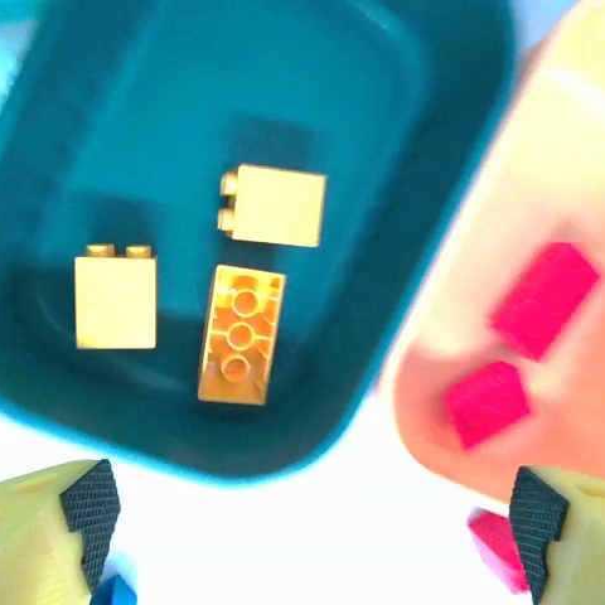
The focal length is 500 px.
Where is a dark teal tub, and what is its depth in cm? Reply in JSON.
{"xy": [140, 97], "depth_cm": 22.7}
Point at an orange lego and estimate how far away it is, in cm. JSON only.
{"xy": [247, 295], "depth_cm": 23.3}
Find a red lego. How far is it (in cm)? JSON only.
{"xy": [558, 280], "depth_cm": 27.7}
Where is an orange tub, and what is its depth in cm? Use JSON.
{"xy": [603, 163], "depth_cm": 29.7}
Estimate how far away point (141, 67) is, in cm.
22.5
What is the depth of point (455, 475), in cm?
24.1
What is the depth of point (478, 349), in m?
0.29
